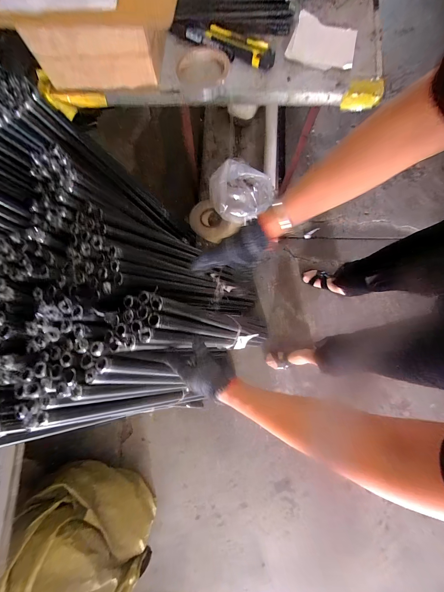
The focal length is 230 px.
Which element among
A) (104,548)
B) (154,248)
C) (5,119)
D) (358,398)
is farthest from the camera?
(358,398)

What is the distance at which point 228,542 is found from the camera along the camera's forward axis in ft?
3.278

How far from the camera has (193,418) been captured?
1139 mm

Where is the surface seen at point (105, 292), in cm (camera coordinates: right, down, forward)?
(-23.3, -0.5, 43.9)

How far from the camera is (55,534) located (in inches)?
28.05

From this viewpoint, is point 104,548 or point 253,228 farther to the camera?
point 104,548

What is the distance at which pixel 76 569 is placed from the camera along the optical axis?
67.9 centimetres

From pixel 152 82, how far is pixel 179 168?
0.520 metres

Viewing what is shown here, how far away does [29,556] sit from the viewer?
66.2 centimetres

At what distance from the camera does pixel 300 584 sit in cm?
107.8

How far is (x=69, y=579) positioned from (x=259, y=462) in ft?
2.577

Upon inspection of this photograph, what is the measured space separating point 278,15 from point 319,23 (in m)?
0.073

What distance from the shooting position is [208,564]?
3.246 ft

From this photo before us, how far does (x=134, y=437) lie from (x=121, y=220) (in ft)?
3.320

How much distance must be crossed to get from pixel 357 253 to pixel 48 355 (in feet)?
4.414

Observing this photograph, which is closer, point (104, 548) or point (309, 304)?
point (104, 548)

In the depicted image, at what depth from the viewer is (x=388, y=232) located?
127.5 cm

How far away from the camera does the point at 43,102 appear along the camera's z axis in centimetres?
41.4

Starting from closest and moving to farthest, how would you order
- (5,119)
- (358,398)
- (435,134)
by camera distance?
(435,134) → (5,119) → (358,398)

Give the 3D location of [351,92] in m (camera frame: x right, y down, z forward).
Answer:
(0.210, -0.335, 0.411)

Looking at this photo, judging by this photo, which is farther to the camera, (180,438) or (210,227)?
(180,438)

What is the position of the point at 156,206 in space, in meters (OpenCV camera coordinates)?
(-0.234, -0.307, 0.795)

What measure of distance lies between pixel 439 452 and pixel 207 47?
2.133ft
